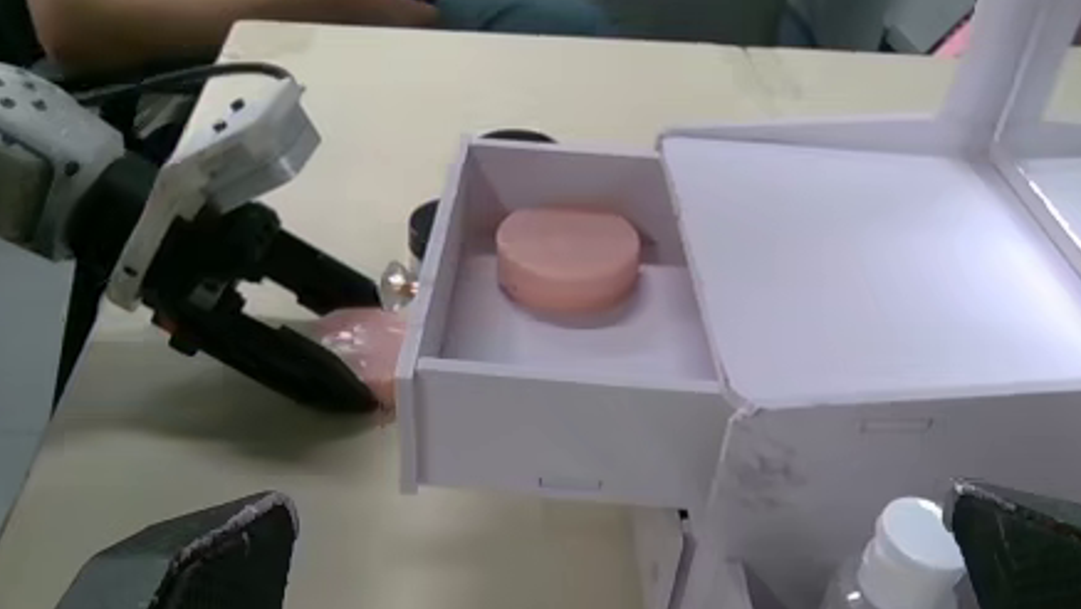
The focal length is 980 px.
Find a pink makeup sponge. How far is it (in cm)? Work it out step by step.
Pixel: (565, 261)
Opposite edges: (498, 261), (639, 261)
Size in pixels = 639 − 498 = 141 px
Actual size ≈ 5.0 cm
Depth = focal length × actual size ÷ size in pixels = 980 × 5.0 ÷ 141 = 34.8 cm
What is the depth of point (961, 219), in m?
0.323
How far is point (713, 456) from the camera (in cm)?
28.3
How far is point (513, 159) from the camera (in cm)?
37.3
